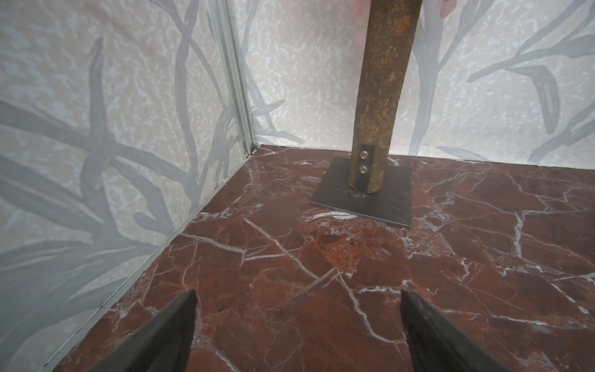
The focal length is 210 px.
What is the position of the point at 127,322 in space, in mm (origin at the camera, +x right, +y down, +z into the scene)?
(-167, 128, 205)

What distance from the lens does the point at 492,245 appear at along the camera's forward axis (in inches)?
9.62

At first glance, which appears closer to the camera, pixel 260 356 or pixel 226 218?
pixel 260 356

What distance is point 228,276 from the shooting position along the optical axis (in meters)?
0.237

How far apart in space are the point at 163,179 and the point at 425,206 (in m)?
0.407

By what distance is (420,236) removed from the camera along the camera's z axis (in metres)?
0.261

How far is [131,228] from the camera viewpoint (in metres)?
0.300

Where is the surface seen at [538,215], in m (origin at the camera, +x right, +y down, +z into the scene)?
(0.320, 0.038, 0.275)

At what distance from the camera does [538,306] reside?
0.192 meters

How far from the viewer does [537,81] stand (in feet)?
1.111

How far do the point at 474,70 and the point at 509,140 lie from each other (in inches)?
5.73

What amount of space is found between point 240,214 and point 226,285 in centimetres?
10.6

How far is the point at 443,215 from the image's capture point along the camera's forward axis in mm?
287

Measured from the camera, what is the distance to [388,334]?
0.183 m

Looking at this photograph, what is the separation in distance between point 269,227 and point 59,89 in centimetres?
26.7

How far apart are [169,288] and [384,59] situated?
0.332 meters

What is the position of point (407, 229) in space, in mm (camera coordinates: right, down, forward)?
(144, 55, 272)

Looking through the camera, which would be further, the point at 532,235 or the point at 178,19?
the point at 178,19

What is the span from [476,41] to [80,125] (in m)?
0.564

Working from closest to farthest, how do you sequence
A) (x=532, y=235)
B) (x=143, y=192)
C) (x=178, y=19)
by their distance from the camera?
(x=532, y=235) → (x=143, y=192) → (x=178, y=19)

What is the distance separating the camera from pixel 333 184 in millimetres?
353

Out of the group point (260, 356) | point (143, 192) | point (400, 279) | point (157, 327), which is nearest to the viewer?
point (157, 327)

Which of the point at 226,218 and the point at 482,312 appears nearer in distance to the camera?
the point at 482,312
